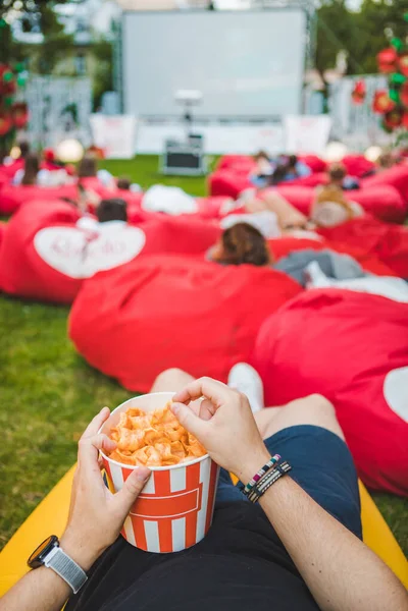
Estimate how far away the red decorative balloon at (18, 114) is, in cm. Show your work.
Opposite edges: (18, 102), (21, 129)
Actual size ≈ 37.4 cm
Size in pixels = sqrt((21 - 18)^2 + (129 - 102)^2) = 27 px
Focal length ≈ 530 px
Distance from the camera = focal length * actual size / size in pixels = 530 * 37.4 / 27 = 734.1 cm
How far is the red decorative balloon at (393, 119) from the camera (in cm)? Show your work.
Opposite edges: (392, 110), (392, 131)
Actual size ≈ 20.9 cm
Size in pixels = 131 - 110 = 21 px
Distance from the camera = focal length * actual size / size in pixels = 530 * 20.9 / 21 = 527.5 cm
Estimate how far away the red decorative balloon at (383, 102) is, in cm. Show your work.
Opposite edges: (383, 89), (383, 114)
Actual size ≈ 24.8 cm
Size in pixels = 114 - 89 = 25 px
Distance from the camera = focal length * actual size / size in pixels = 530 * 24.8 / 25 = 525.8 cm
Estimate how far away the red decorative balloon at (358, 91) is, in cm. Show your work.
Opposite edges: (361, 79), (356, 104)
Actual size ≈ 37.9 cm
Size in pixels = sqrt((361 - 356)^2 + (104 - 79)^2) = 25 px
Distance from the camera = focal length * actual size / size in pixels = 530 * 37.9 / 25 = 803.5 cm
